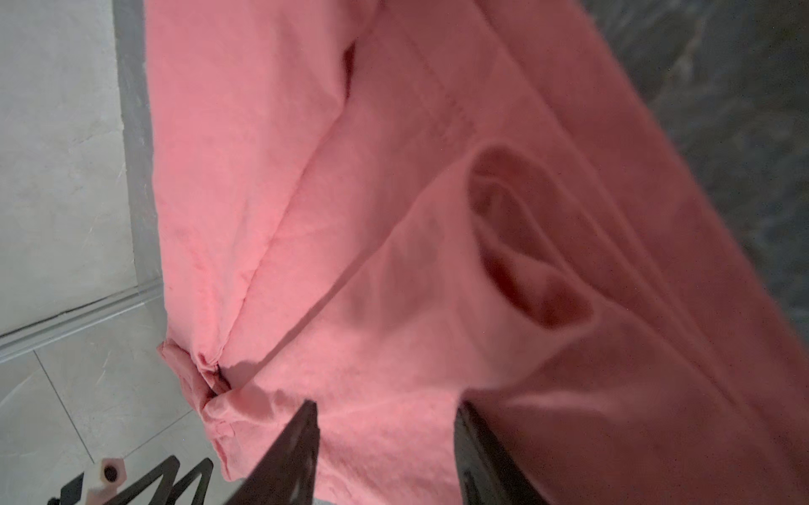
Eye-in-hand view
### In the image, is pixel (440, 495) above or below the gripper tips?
Pixel (440, 495) appears below the gripper tips in the image.

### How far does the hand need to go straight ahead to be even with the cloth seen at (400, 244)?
Around 13 mm forward.

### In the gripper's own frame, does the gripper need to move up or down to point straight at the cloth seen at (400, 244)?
Move the gripper up.

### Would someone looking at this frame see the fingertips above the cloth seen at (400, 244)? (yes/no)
No.

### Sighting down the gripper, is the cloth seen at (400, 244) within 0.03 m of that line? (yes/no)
No.

